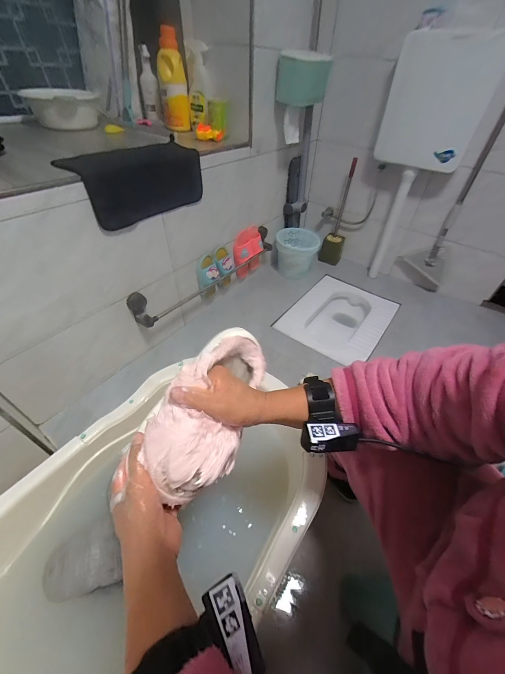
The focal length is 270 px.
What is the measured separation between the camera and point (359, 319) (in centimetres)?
143.1

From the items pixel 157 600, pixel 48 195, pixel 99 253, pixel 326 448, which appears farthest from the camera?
pixel 99 253

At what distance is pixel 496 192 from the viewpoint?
1072 millimetres

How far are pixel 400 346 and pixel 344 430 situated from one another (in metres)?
1.08

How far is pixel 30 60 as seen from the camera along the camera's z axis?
3.462 feet

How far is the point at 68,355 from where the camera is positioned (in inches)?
34.40

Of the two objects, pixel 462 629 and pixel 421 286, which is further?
pixel 421 286

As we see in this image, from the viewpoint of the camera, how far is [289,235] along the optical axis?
145.2cm

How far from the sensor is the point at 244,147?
101.2cm

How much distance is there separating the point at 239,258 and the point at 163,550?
1.09 m

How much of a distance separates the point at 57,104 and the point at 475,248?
177.6 cm

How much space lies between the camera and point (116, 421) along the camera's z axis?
674 millimetres

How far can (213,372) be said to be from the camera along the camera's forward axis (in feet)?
1.13

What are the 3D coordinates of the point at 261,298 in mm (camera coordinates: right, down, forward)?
(53, -211, 1455)

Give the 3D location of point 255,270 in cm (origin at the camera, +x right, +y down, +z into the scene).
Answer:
(2.2, -34.2, 136.0)

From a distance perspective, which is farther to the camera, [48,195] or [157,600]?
[48,195]

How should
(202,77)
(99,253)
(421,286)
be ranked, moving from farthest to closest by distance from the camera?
(421,286) > (202,77) > (99,253)

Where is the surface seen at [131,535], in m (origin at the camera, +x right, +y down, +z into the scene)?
(-0.118, 0.196, 0.278)

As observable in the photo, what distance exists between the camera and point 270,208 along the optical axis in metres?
1.33

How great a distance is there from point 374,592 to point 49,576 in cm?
65.5

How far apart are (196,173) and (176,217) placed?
0.505ft

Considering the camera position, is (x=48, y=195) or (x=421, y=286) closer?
(x=48, y=195)

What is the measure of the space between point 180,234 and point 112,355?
48.9 centimetres
